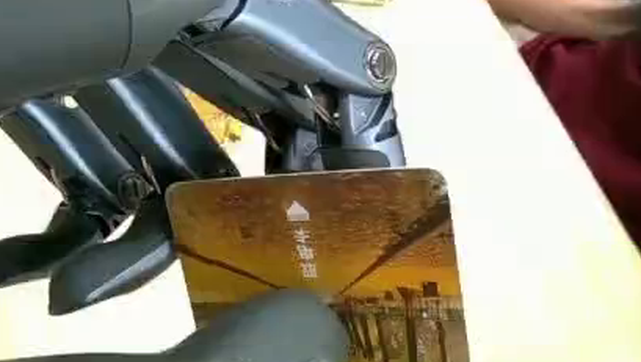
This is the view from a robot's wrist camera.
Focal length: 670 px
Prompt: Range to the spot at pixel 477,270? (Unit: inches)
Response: Approximately 13.8 inches

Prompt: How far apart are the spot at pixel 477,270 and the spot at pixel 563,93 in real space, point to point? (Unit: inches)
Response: Approximately 12.3 inches

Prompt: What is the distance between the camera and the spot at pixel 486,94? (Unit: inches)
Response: Approximately 17.2 inches

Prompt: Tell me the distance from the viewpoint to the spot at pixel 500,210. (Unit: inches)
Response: Approximately 15.2 inches

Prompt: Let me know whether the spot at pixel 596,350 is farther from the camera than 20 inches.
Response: No

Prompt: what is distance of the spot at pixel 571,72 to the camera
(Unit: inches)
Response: Approximately 24.0 inches

